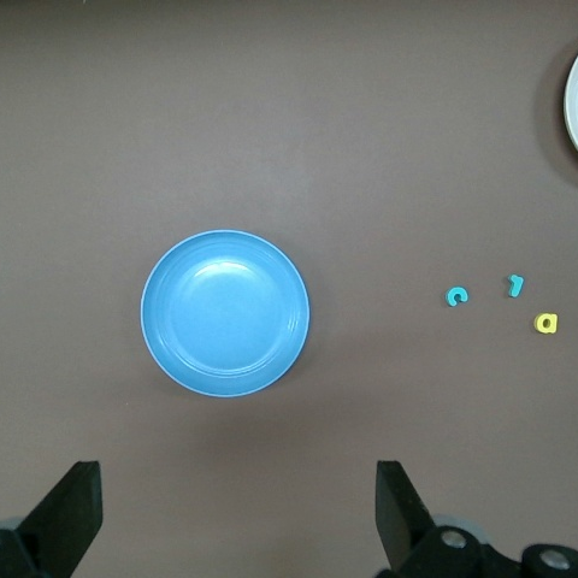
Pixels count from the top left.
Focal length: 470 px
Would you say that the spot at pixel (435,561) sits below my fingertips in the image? yes
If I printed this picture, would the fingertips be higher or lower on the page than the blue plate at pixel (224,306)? lower
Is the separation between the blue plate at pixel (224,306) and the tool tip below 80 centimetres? yes
